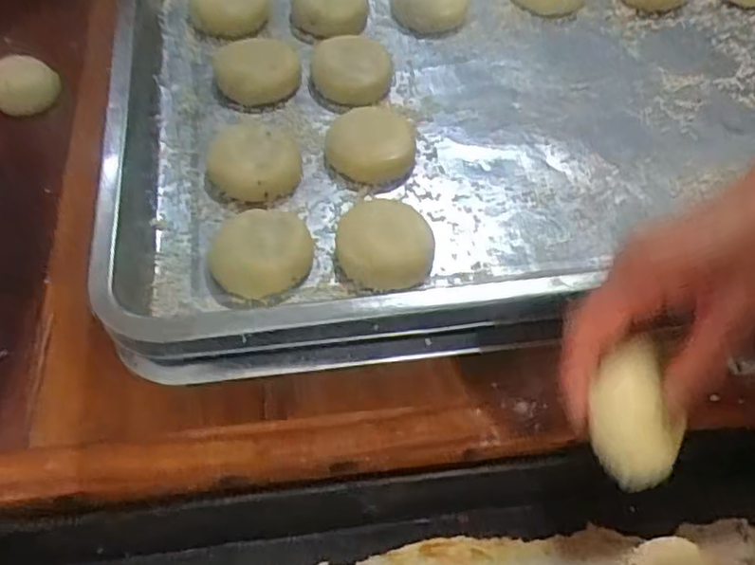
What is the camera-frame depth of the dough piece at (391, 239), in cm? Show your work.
Edges: (335, 245), (435, 245)
Physical size across the view ≈ 6.1 cm
Apparent size = 435 − 335 = 100 px
Focal length ≈ 680 px
Depth = focal length × physical size ÷ apparent size = 680 × 6.1 ÷ 100 = 41.5 cm
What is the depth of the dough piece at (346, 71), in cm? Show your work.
Edges: (309, 71), (393, 71)
Physical size across the view ≈ 6.3 cm
Apparent size = 393 − 309 = 84 px
Depth = focal length × physical size ÷ apparent size = 680 × 6.3 ÷ 84 = 51.0 cm
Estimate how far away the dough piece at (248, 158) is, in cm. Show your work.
Edges: (205, 163), (302, 163)
Physical size across the view ≈ 6.4 cm
Apparent size = 302 − 205 = 97 px
Depth = focal length × physical size ÷ apparent size = 680 × 6.4 ÷ 97 = 44.9 cm
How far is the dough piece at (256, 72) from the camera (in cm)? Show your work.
Edges: (213, 72), (301, 72)
Physical size across the view ≈ 6.5 cm
Apparent size = 301 − 213 = 88 px
Depth = focal length × physical size ÷ apparent size = 680 × 6.5 ÷ 88 = 50.2 cm
